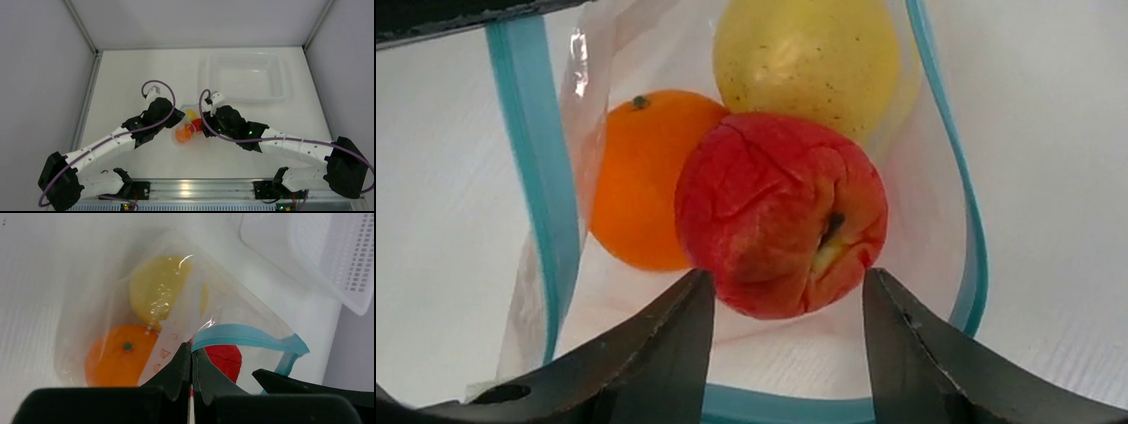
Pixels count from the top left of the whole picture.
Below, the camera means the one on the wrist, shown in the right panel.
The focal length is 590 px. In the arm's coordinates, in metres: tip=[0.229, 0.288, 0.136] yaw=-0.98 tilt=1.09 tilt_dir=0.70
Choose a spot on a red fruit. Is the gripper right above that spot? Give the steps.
Red fruit: at (778, 203)
Spot straight below the gripper: (803, 286)
Error right in the picture ≈ -0.006 m
Error up in the picture ≈ 0.022 m
Picture right, in the arm's axes = (cos(yaw), sin(yaw)) = (cos(-0.98), sin(-0.98)) = (0.557, -0.830)
Picture up, in the arm's axes = (-sin(yaw), cos(yaw)) = (0.830, 0.557)
Move = error right × picture right + error up × picture up = -0.006 × (0.557, -0.830) + 0.022 × (0.830, 0.557) = (0.015, 0.017) m
Goal = tip + move = (0.229, 0.288) + (0.015, 0.017) = (0.244, 0.305) m
Length of the move = √(0.015² + 0.017²) = 0.023 m
Lined up (within 0.02 m)? 0.023 ≥ 0.02, so no
